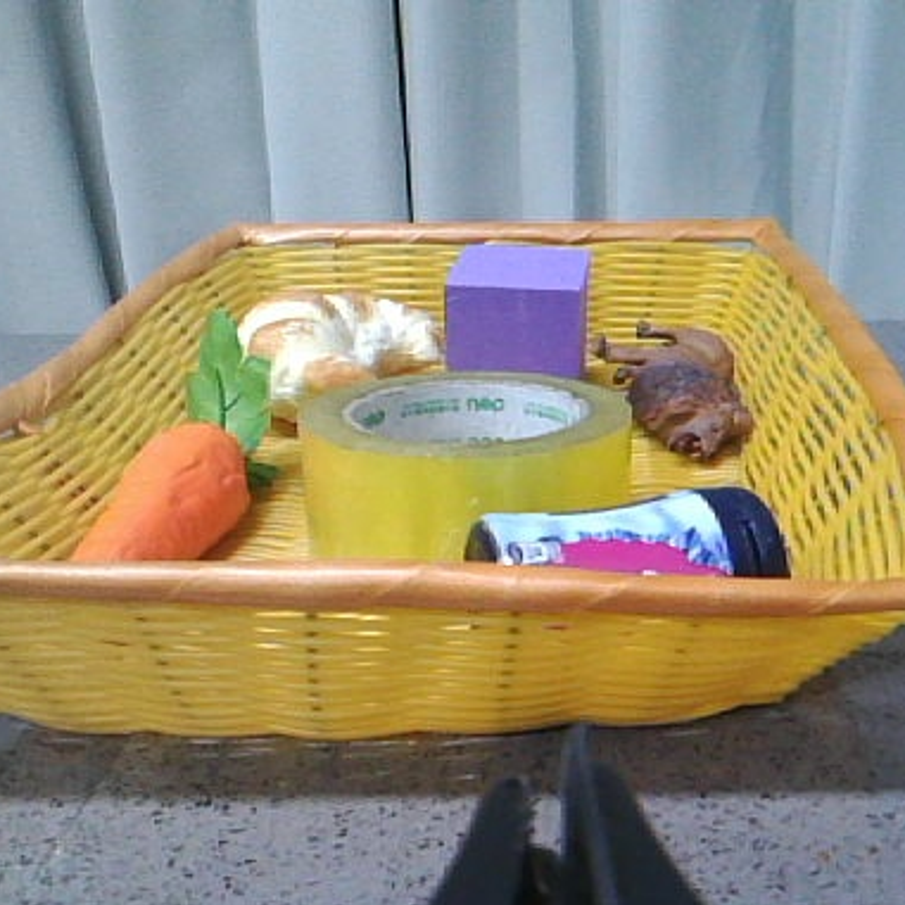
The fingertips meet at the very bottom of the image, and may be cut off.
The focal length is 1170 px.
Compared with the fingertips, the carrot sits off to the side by 0.123 metres to the left.
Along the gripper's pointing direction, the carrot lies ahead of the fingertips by 0.265 metres.
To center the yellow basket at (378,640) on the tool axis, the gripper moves 0.039 metres to the left and 0.042 metres down.
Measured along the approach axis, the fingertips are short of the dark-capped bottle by 0.183 metres.
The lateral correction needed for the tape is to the left.
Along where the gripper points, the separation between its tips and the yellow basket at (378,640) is 0.141 metres.
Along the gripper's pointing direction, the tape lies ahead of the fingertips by 0.233 metres.
